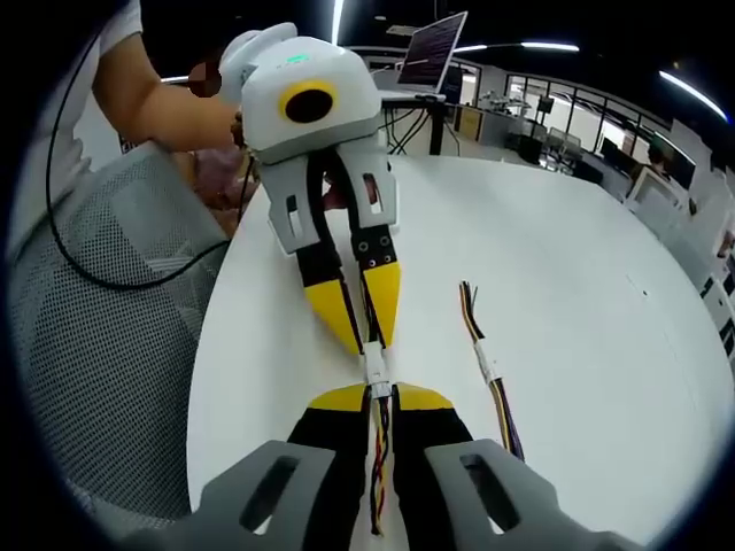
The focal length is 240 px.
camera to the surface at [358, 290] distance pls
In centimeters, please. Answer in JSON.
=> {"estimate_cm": 20.9}
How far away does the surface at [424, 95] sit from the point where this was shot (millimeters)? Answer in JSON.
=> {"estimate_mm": 393}
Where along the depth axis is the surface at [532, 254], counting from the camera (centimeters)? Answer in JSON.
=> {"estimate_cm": 25.7}
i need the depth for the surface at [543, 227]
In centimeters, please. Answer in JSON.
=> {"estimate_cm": 30.9}
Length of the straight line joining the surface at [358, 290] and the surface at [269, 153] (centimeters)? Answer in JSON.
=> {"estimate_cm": 13.3}
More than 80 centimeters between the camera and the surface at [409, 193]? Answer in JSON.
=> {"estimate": false}
